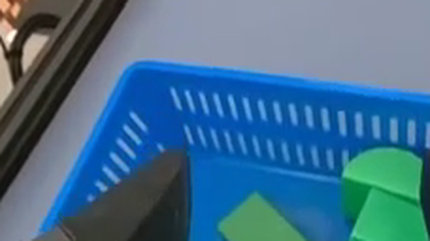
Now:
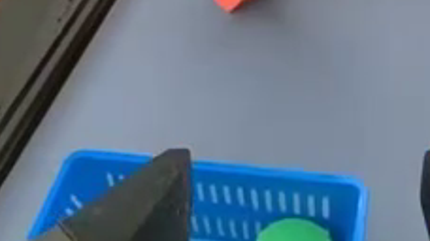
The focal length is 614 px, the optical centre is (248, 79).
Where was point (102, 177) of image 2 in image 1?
[165, 92]
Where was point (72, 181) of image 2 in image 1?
[131, 96]
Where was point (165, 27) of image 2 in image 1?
out of view
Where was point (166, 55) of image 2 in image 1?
out of view
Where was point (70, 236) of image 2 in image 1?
on the gripper
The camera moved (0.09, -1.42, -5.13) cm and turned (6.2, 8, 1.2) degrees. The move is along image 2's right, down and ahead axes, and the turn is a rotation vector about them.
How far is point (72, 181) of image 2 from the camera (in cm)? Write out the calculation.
In image 1: (131, 96)
Lens distortion: small
With the camera's turn undone = (131, 96) rotated by (-6.2, -8, -1.2) degrees = (39, 168)
Parallax in x = 39 - 72 = -33 px
Pixels from centre = 39 - 248 = -209 px
Depth = (focal length * move right - pixels from centre * move ahead) / parallax = (614 * 0.09 - (-209) * (-5.13)) / (-33) = (55.26 - 1072.17) / (-33) = -1016.91 / (-33) = 30.8 cm
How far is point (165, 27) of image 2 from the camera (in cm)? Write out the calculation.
In image 1: out of view, so can't triangulate
Estimated depth ~ 46.4 cm
